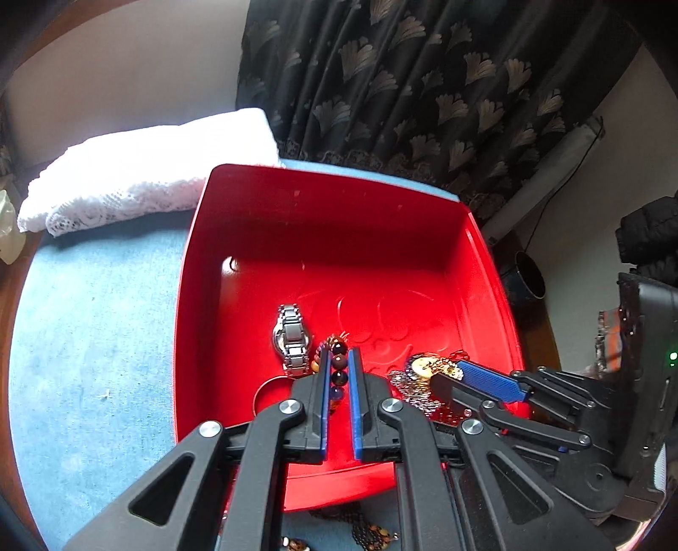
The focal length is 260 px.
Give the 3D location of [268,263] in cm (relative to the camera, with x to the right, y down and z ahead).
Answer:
(-6.2, -2.2, 22.5)

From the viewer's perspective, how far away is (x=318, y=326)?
21.4 centimetres

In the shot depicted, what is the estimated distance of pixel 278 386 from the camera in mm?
180

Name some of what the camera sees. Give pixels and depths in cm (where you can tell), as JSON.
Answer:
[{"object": "blue cloth", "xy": [84, 339]}, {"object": "red tin tray", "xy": [321, 199], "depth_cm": 22.9}, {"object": "steel watch", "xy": [290, 339], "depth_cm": 18.2}, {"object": "folded white lace cloth", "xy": [148, 170]}]

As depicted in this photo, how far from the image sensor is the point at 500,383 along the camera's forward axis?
0.14 metres

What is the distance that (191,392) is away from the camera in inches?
5.06

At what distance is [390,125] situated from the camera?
713mm

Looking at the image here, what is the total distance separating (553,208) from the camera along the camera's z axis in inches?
32.86

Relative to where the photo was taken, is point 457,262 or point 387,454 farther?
point 457,262

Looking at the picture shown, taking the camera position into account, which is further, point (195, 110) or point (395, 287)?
point (195, 110)

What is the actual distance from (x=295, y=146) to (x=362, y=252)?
2.159ft

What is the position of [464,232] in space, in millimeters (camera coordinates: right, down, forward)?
(136, -61, 255)

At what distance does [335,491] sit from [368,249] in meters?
0.22

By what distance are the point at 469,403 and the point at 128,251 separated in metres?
0.30

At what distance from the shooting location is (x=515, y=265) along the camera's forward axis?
85.8cm

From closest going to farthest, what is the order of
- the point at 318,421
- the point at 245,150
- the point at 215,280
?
the point at 318,421
the point at 215,280
the point at 245,150

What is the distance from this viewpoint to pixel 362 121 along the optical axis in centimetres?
69.9

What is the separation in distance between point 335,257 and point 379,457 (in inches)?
7.91
